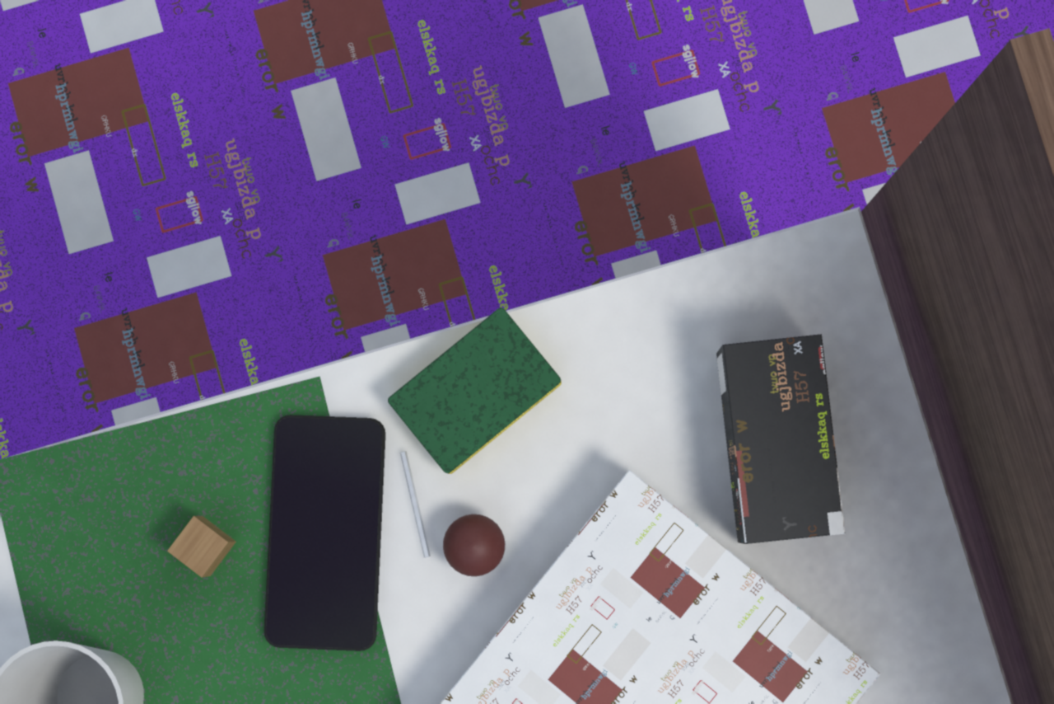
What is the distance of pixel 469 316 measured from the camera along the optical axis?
6.860ft

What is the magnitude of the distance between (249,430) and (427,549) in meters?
0.151

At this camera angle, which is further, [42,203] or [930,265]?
[42,203]

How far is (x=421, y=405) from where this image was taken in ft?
4.369

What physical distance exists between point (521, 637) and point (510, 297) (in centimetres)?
83.6

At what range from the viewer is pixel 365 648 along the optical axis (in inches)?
52.71

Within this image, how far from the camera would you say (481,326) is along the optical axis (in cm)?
133.5

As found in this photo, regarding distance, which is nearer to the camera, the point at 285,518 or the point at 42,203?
the point at 285,518

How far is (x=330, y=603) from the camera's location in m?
1.342

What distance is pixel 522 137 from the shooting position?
6.907 ft

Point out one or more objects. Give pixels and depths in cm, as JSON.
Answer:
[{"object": "cube", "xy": [202, 546], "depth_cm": 132.7}, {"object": "sponge", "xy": [474, 391], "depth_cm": 133.1}]

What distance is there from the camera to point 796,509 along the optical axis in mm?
1274

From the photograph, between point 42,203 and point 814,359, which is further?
point 42,203

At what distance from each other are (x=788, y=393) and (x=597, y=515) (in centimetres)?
15.1

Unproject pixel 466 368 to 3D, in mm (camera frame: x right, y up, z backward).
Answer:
(-42, -11, -1333)

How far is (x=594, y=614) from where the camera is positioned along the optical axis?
50.90 inches

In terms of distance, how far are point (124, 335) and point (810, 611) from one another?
1010mm

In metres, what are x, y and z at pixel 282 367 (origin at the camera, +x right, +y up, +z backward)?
(-0.264, -0.016, -2.094)
